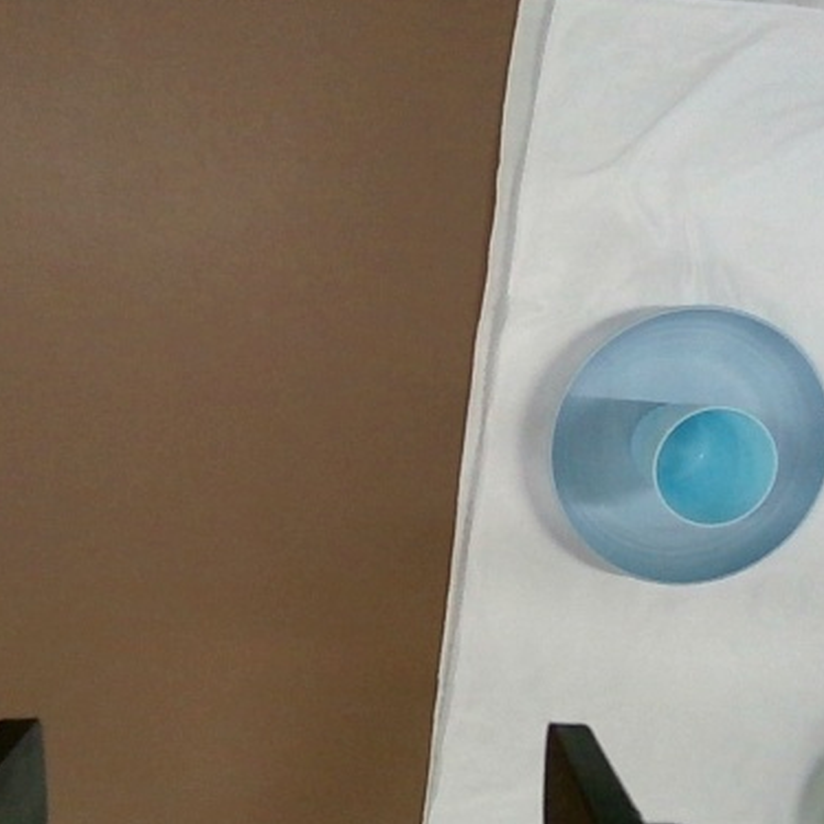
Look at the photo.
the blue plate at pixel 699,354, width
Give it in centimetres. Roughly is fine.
20 centimetres

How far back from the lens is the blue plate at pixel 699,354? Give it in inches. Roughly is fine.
24 inches

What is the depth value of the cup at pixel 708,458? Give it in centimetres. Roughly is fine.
57 centimetres

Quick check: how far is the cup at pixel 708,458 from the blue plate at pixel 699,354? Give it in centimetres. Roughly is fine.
8 centimetres

